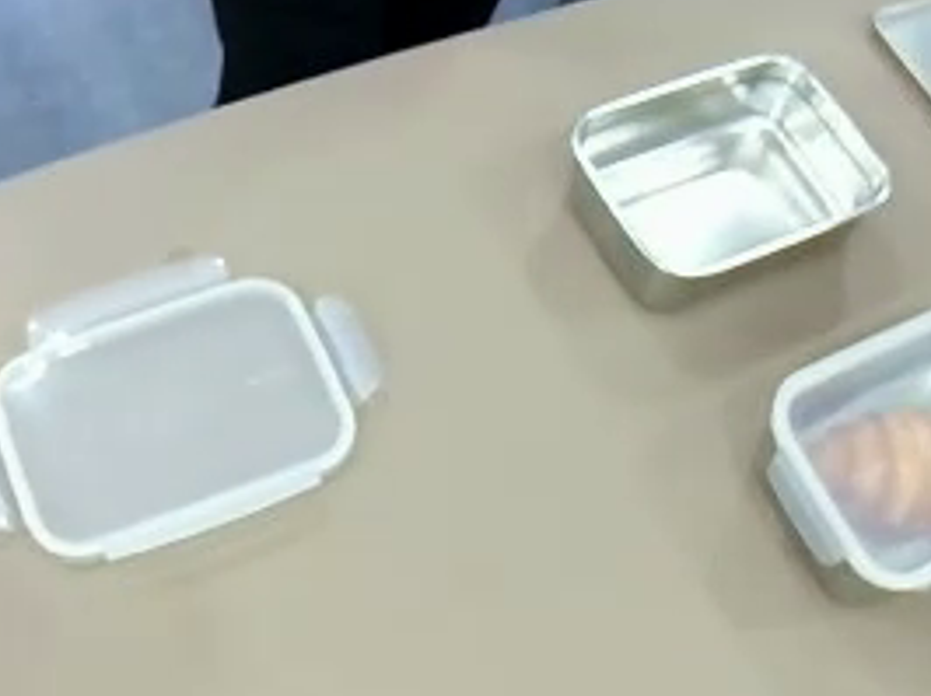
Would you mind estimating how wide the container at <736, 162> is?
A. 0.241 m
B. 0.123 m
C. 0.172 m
B. 0.123 m
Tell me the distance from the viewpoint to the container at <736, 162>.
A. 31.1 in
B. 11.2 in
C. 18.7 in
A. 31.1 in
